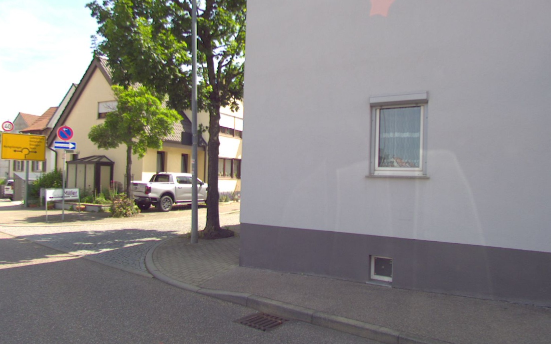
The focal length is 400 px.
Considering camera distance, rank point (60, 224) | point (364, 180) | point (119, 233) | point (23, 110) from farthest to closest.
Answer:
point (23, 110) → point (60, 224) → point (119, 233) → point (364, 180)

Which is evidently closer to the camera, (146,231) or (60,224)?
(146,231)

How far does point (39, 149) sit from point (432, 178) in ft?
79.3

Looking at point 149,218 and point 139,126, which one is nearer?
point 149,218

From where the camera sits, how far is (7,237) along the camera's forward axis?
10.2 m

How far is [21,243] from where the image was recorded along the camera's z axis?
923 centimetres

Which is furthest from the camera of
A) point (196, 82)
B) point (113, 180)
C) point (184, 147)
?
point (184, 147)

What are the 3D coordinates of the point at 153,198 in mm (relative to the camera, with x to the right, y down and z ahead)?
(-5760, 1212, 18579)

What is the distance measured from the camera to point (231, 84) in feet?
37.7

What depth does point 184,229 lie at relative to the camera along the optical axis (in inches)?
422

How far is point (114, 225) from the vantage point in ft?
42.6

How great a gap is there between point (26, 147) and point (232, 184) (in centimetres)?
1239

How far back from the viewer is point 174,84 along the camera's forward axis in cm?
1103

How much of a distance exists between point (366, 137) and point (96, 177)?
1871cm

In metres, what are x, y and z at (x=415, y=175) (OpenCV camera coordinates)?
(1.94, 0.05, 5.59)

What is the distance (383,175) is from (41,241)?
8.61 m

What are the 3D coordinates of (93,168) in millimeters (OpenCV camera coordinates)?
(-9725, -201, 21086)

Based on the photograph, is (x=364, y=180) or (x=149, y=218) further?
(x=149, y=218)

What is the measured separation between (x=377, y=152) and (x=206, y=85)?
5361 mm

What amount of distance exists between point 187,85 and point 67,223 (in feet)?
25.6

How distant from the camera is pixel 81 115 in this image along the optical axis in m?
23.6

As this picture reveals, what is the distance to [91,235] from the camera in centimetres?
1070

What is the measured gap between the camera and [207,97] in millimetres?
10138
